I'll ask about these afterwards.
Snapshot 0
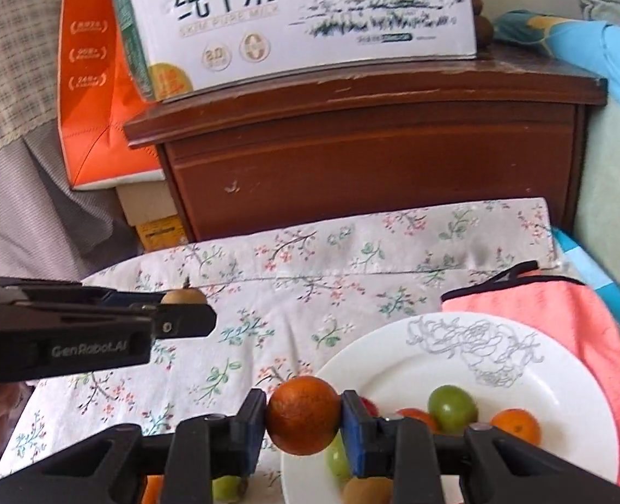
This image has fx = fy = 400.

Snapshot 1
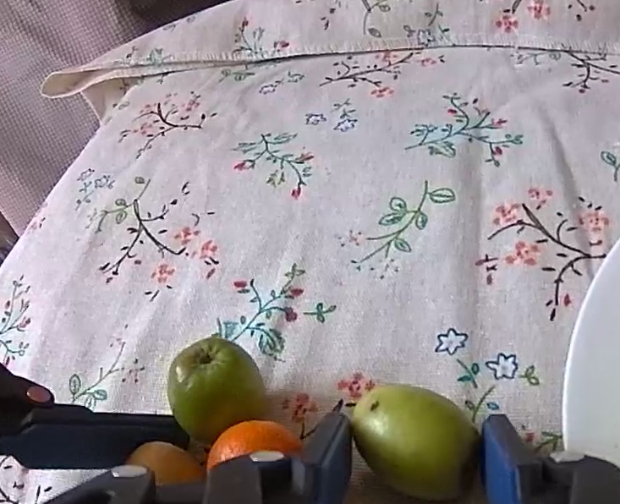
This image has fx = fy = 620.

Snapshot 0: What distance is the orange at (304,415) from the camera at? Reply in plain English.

The orange at (304,415) sits 12.1 centimetres from the camera.

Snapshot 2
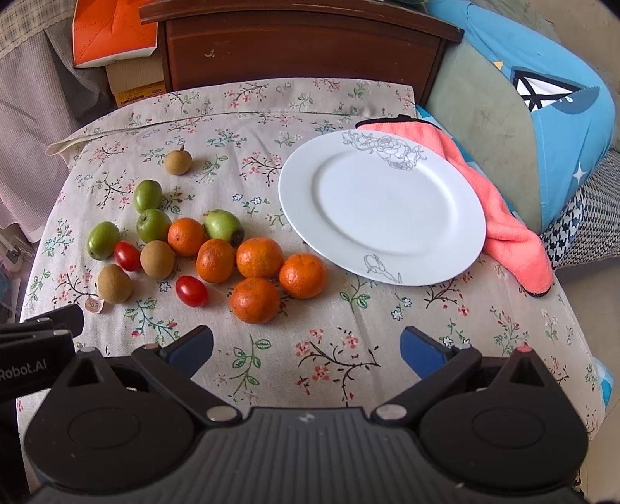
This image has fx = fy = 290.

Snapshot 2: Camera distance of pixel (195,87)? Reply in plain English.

Pixel (195,87) is at a depth of 35.4 centimetres.

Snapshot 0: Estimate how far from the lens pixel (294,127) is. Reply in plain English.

The distance between the lens and pixel (294,127) is 37.2 centimetres.

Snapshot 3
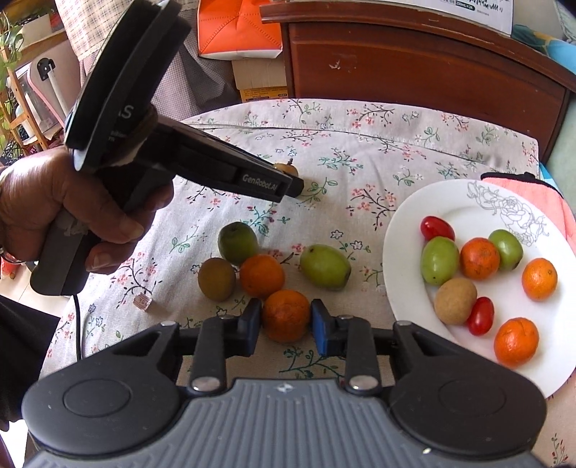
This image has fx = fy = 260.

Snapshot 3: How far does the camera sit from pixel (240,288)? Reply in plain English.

Pixel (240,288) lies at roughly 18.4 centimetres from the camera.

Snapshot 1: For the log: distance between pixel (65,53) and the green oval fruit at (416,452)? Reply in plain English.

The Euclidean distance from pixel (65,53) to the green oval fruit at (416,452) measures 50.0 centimetres.

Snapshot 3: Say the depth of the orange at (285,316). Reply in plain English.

The orange at (285,316) sits 13.1 centimetres from the camera.

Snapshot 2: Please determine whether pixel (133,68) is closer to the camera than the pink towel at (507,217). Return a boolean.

false

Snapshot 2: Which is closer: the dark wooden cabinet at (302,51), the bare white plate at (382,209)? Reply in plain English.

Between the dark wooden cabinet at (302,51) and the bare white plate at (382,209), the one more in the foreground is the bare white plate.

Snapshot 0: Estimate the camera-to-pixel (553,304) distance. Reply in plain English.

Pixel (553,304) is at a depth of 25.9 centimetres.

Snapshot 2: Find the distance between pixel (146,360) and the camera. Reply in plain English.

The distance between the lens and pixel (146,360) is 7.5 centimetres.

